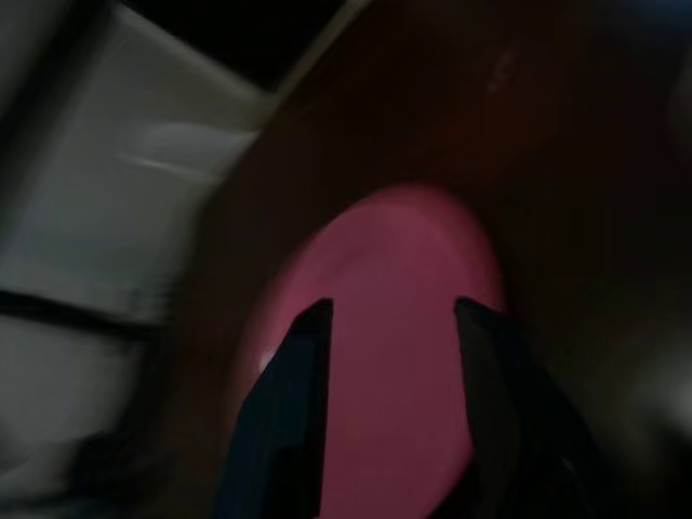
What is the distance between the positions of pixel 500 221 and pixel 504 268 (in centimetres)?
2.8

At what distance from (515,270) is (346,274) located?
129 millimetres

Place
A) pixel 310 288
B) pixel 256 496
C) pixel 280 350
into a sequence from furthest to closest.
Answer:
1. pixel 310 288
2. pixel 280 350
3. pixel 256 496

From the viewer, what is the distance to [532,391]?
7.3 centimetres

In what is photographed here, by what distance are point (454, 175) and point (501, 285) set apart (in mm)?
85

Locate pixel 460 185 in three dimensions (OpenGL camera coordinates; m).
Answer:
(0.067, 0.042, -0.259)

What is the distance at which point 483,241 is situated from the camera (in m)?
0.228

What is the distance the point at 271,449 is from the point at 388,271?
214 millimetres

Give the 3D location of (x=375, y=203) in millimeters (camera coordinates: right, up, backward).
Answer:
(20, 37, -309)

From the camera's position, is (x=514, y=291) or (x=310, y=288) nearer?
(x=514, y=291)

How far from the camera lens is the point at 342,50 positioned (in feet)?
1.541

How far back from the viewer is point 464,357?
9.9 centimetres

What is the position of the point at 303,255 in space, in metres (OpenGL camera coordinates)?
(-0.036, 0.000, -0.362)

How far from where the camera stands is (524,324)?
195mm

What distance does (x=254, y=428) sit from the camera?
68mm

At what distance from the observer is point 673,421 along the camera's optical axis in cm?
14.3

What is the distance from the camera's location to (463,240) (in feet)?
0.776

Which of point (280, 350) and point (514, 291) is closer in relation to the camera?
point (280, 350)

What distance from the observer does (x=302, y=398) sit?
0.071 m

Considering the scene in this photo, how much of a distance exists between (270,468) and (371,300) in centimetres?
21.7

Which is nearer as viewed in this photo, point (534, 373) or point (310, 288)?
point (534, 373)

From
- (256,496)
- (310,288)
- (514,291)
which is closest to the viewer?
(256,496)

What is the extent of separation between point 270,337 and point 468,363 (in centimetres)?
28.0
